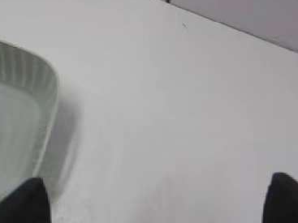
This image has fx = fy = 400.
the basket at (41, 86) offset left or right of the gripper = Left by 11.4 cm
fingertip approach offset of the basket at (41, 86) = 28.3 cm
